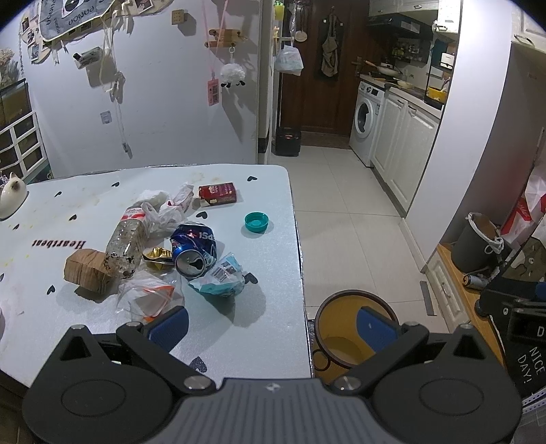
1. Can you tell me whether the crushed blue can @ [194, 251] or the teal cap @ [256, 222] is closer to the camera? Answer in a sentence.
The closer one is the crushed blue can.
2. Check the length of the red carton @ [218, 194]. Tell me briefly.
Best guess, 0.090 m.
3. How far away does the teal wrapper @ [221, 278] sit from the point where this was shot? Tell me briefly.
Somewhere near 0.368 m.
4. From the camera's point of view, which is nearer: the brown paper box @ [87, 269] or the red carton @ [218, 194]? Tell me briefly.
The brown paper box, I think.
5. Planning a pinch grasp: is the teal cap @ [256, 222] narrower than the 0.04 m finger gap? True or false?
false
